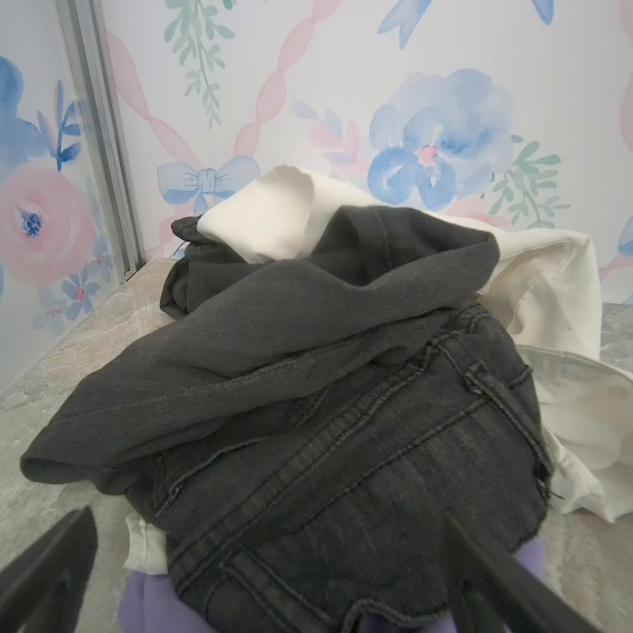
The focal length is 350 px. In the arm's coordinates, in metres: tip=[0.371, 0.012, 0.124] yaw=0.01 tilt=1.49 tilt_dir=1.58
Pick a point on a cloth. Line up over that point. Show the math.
Cloth: at (629, 442)
Going straight down, the gripper lands at: (262, 622)
Offset right in the image ≈ 0.199 m
Offset up in the image ≈ 0.074 m
Image right, in the arm's axes = (cos(yaw), sin(yaw)) = (cos(0.01), sin(0.01)) = (1.000, 0.010)
Image up, in the arm's axes = (-sin(yaw), cos(yaw)) = (-0.010, 1.000)
Move = offset right × image right + offset up × image up = 0.199 × (1.000, 0.010) + 0.074 × (-0.010, 1.000) = (0.198, 0.076) m
Target = tip + move = (0.371, 0.012) + (0.198, 0.076) = (0.569, 0.088) m
Length of the move = √(0.198² + 0.076²) = 0.212 m
Lined up before moving (within 0.02 m)? 0.212 ≥ 0.02, so no
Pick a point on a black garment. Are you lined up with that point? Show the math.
Black garment: at (330, 407)
Going straight down, the gripper lands at: (262, 622)
Offset right in the image ≈ 0.035 m
Offset up in the image ≈ 0.075 m
Image right, in the arm's axes = (cos(yaw), sin(yaw)) = (cos(0.01), sin(0.01)) = (1.000, 0.010)
Image up, in the arm's axes = (-sin(yaw), cos(yaw)) = (-0.010, 1.000)
Move = offset right × image right + offset up × image up = 0.035 × (1.000, 0.010) + 0.075 × (-0.010, 1.000) = (0.034, 0.075) m
Target = tip + move = (0.371, 0.012) + (0.034, 0.075) = (0.405, 0.087) m
Length of the move = √(0.034² + 0.075²) = 0.082 m
Lined up (within 0.02 m)? 0.082 ≥ 0.02, so no
